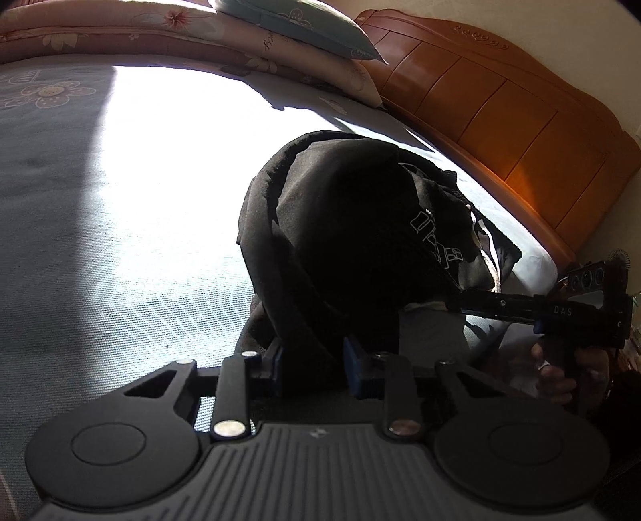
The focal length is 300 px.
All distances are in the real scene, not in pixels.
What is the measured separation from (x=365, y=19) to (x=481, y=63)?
0.90 meters

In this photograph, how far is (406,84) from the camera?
115.1 centimetres

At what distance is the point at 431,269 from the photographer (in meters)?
0.26

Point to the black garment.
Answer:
(360, 241)

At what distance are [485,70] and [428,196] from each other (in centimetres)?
110.1

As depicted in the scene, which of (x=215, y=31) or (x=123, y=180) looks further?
(x=215, y=31)

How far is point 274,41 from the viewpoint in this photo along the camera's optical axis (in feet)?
2.55

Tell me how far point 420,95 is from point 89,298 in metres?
1.39

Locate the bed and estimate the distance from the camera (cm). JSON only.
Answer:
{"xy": [119, 241], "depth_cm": 17.2}

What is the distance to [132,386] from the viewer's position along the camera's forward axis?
0.243ft

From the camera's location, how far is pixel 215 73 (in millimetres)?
605

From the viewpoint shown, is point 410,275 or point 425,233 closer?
point 410,275

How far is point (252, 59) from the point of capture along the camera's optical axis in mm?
810

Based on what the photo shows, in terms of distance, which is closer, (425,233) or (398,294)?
(398,294)

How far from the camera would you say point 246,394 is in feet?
0.25

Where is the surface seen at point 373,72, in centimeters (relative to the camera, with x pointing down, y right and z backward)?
(-102.5, 28.9, -128.0)

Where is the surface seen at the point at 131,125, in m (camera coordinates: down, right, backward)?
(-0.174, -0.223, -0.276)

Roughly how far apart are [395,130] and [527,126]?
523mm

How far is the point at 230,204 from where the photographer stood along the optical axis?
0.25m
